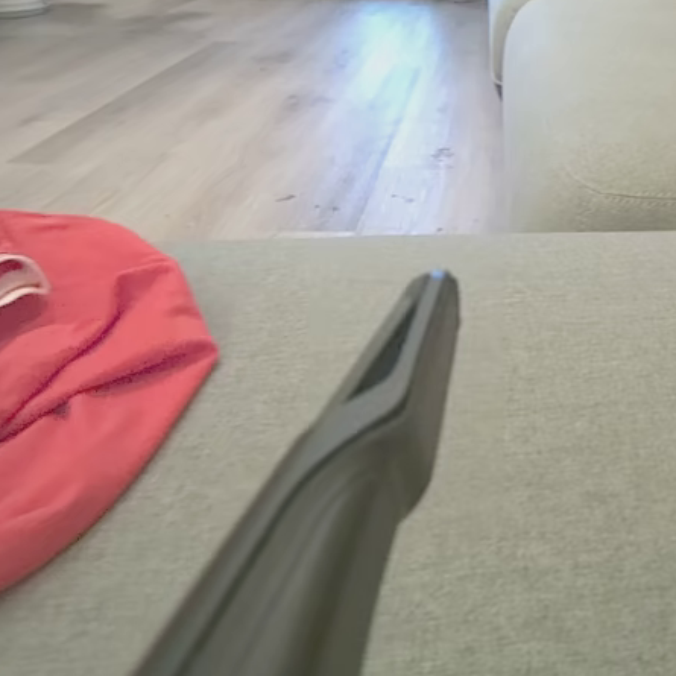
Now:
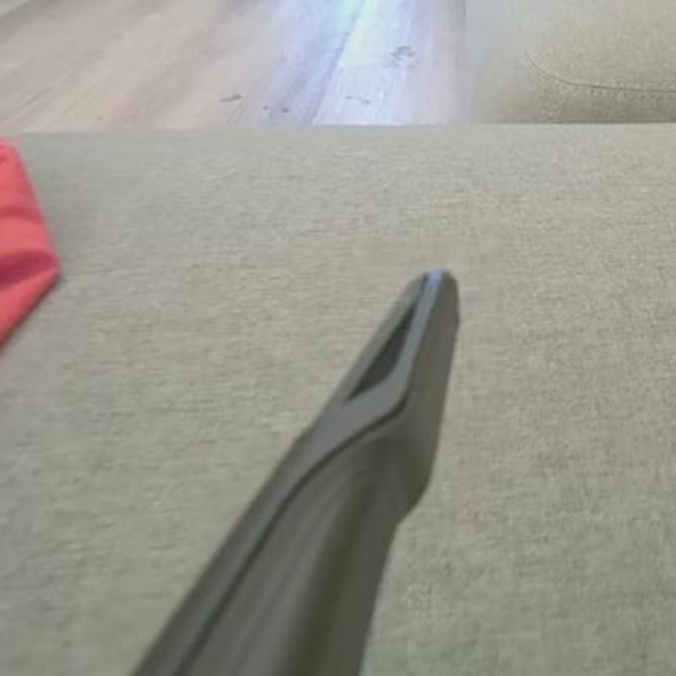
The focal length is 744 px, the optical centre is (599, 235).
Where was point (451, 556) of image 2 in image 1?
[527, 561]
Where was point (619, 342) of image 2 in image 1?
[645, 412]
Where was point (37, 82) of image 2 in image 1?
[108, 183]
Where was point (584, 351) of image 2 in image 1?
[619, 418]
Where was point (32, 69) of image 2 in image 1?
[104, 170]
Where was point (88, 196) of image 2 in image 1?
[226, 297]
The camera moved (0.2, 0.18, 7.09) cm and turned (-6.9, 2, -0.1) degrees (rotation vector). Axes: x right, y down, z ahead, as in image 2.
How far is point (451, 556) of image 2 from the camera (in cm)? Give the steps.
In image 1: (527, 561)
Lens distortion: small
Without the rotation = (527, 561) rotated by (6.9, -2, 0.1) degrees = (504, 460)
Parallax in y = 460 - 556 = -96 px
Pixels from centre = 460 - 235 = 225 px
Depth = (focal length * move down - pixels from centre * move ahead) / parallax = (744 * 0.18 - 225 * 7.09) / (-96) = (133.92 - 1595.25) / (-96) = -1461.33 / (-96) = 15.2 cm
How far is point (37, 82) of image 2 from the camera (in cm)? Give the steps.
In image 1: (108, 183)
Lens distortion: too large to triangulate
Estimated depth ~ 127.8 cm
